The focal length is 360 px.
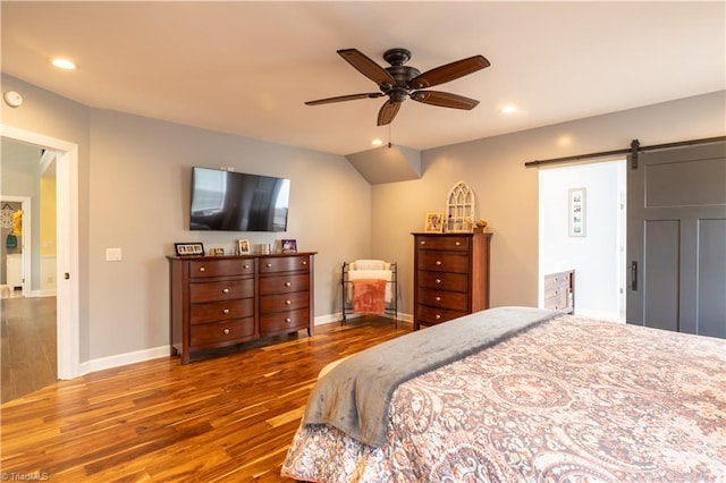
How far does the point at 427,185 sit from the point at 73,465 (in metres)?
4.46

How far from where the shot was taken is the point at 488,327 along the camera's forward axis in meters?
2.21

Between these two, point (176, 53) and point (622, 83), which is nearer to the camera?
point (176, 53)

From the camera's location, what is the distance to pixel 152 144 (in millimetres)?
3734

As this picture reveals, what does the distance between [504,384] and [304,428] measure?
89 cm

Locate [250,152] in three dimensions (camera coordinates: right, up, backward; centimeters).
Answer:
(-139, 109, -445)

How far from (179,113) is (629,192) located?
439cm

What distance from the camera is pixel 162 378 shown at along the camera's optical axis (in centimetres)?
323

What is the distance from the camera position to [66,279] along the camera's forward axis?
318 cm

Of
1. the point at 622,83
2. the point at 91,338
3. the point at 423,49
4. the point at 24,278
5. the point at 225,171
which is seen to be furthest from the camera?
the point at 24,278

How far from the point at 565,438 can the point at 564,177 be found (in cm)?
530

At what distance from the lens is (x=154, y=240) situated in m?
3.76

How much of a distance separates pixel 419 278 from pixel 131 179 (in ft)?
11.1

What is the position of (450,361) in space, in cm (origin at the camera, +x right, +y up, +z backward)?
(41, -55, -167)

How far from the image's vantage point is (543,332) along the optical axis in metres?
2.21

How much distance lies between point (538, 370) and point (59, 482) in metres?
2.44

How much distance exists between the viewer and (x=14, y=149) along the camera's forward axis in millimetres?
7102

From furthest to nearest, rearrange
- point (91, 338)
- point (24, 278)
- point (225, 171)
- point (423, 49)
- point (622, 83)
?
point (24, 278)
point (225, 171)
point (91, 338)
point (622, 83)
point (423, 49)

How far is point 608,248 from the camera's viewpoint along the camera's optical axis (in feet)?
16.9

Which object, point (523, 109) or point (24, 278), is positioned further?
point (24, 278)

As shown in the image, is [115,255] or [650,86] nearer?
[650,86]

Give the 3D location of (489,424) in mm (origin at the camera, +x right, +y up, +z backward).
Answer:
(414, -599, -1184)

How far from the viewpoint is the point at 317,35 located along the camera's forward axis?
212cm
